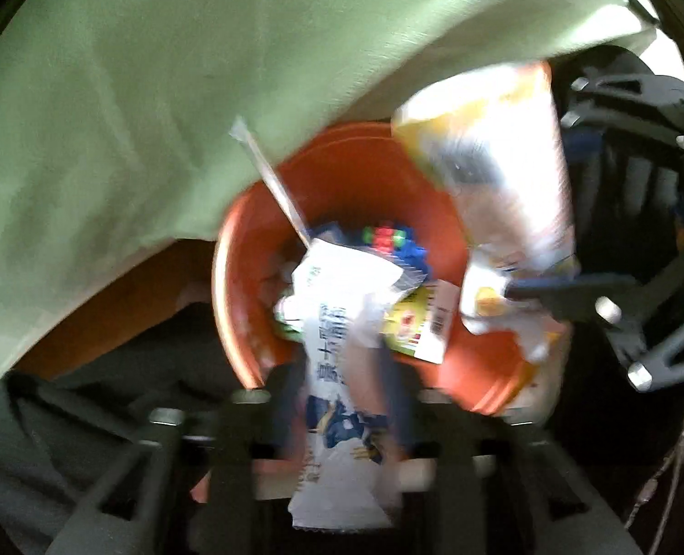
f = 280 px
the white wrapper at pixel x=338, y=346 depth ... 0.117 m
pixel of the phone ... Not in frame
